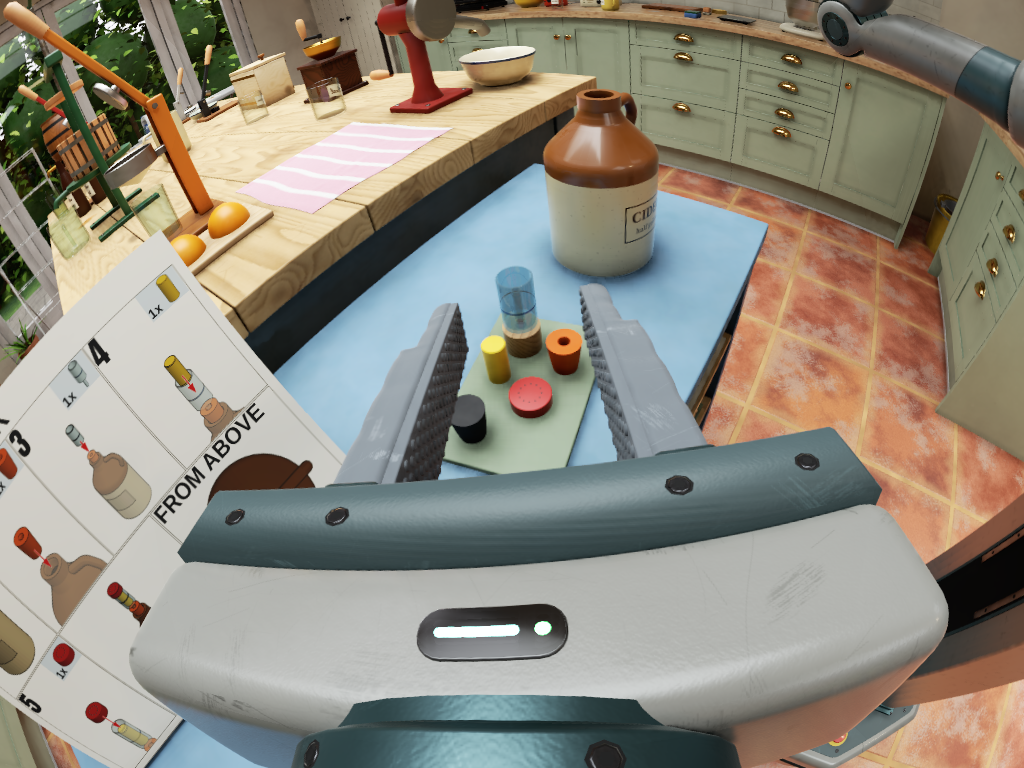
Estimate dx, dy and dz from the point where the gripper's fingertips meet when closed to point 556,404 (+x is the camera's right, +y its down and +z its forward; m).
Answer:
(0.039, 0.049, 0.245)

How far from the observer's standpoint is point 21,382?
21.3 cm

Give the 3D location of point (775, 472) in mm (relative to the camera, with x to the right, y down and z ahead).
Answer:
(44, 15, 68)

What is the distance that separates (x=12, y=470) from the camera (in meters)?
0.205

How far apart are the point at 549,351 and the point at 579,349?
2.9 centimetres

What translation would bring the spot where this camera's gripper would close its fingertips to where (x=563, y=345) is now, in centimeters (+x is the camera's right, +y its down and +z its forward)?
(4.7, -0.9, 26.0)

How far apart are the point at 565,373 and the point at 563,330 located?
0.142ft

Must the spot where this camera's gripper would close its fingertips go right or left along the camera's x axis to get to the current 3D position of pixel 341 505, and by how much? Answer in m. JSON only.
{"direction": "left", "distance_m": 0.035}

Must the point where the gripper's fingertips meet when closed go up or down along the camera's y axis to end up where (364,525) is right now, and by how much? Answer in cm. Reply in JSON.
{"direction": "down", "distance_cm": 5.3}

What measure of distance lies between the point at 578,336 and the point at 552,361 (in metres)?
0.036

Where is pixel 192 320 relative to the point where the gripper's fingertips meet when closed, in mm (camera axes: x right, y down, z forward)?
(-259, -21, 104)

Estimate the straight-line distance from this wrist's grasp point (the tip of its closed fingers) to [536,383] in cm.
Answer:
25.1

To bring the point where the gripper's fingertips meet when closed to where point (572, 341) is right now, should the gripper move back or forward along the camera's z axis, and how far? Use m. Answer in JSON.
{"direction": "forward", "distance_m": 0.246}

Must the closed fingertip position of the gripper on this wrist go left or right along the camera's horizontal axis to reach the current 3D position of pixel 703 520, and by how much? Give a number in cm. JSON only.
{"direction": "right", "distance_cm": 2.4}

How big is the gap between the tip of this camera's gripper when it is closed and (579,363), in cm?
28.3

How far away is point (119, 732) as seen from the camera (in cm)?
23.0

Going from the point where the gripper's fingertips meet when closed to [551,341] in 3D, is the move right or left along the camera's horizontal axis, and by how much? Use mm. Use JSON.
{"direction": "right", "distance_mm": 34}

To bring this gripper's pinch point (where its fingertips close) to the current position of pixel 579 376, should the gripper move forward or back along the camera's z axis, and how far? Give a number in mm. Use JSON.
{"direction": "forward", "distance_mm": 264}

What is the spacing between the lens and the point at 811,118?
1.662 meters

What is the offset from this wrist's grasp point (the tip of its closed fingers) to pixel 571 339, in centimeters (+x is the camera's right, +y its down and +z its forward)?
(5.4, -1.4, 24.8)
